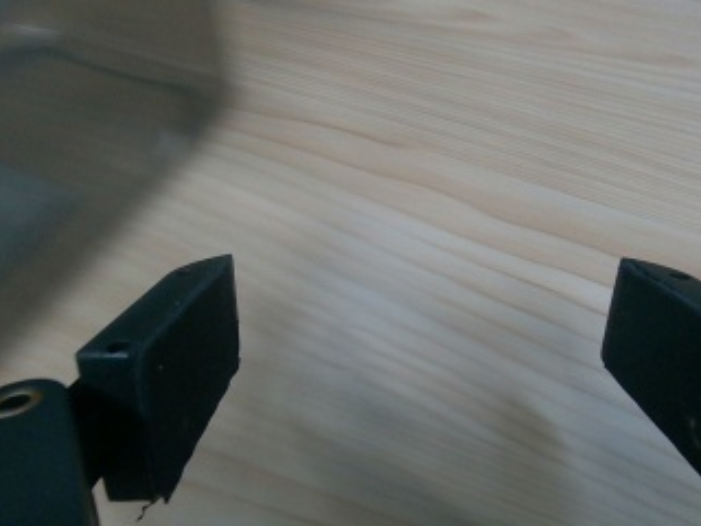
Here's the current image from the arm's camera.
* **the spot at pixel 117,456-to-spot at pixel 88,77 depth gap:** 14 cm
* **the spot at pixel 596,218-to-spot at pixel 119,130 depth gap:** 4 cm
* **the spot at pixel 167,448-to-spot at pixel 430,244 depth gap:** 8 cm
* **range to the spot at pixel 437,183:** 16 cm
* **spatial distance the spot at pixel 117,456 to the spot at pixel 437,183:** 12 cm
